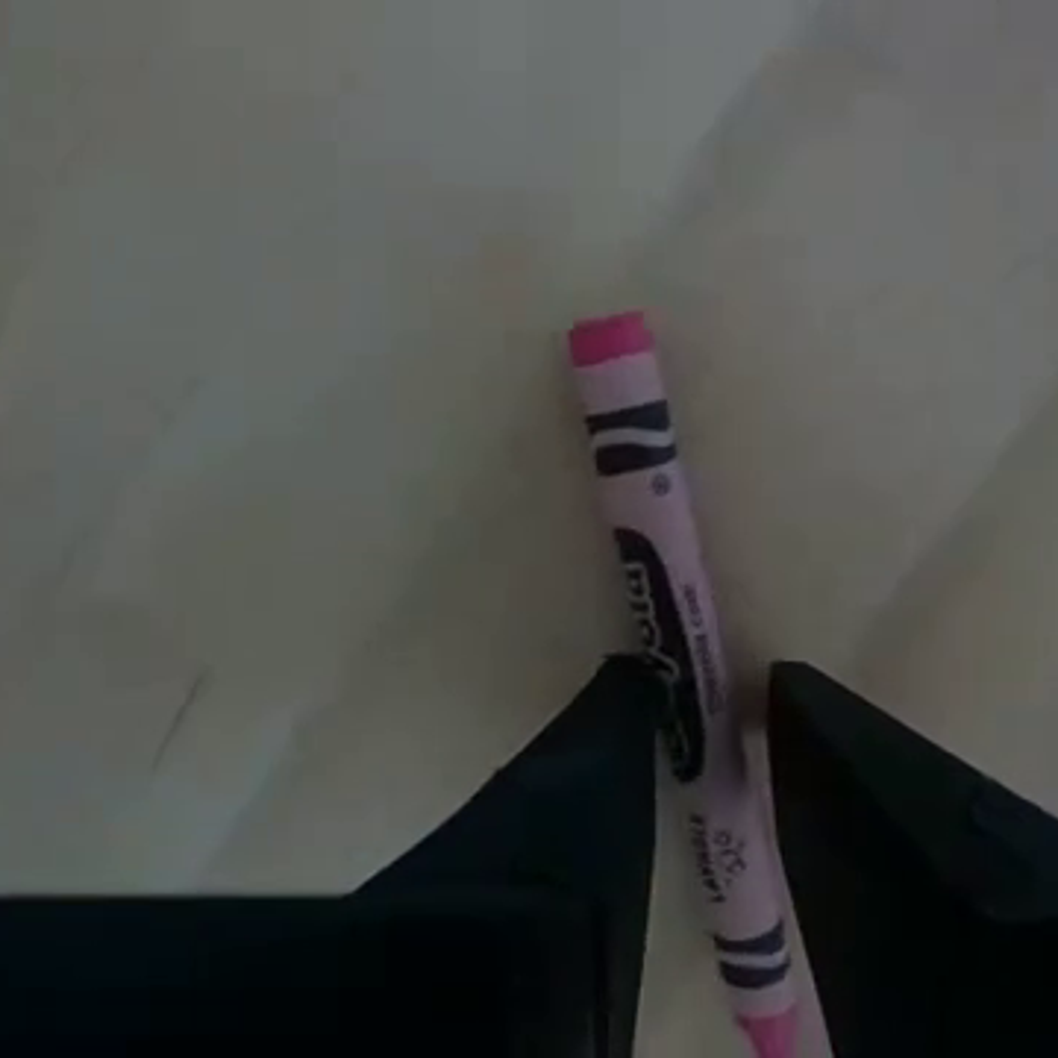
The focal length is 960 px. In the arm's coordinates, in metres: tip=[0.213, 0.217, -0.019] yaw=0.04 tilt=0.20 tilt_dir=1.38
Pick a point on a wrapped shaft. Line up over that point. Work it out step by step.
Wrapped shaft: at (695, 689)
Spot straight below the gripper: (719, 699)
Gap right in the picture ≈ -0.004 m
Gap up in the picture ≈ 0.004 m
Picture right, in the arm's axes = (cos(yaw), sin(yaw)) = (cos(0.04), sin(0.04)) = (0.999, 0.040)
Picture up, in the arm's axes = (-sin(yaw), cos(yaw)) = (-0.040, 0.999)
Move = gap right · picture right + gap up · picture up = -0.004 · (0.999, 0.040) + 0.004 · (-0.040, 0.999) = (-0.004, 0.004) m
New position = tip + move = (0.213, 0.217) + (-0.004, 0.004) = (0.209, 0.221) m
Distance to move = √((-0.004)² + 0.004²) = 0.006 m
Lined up already (within 0.02 m)? 0.006 < 0.02, so yes
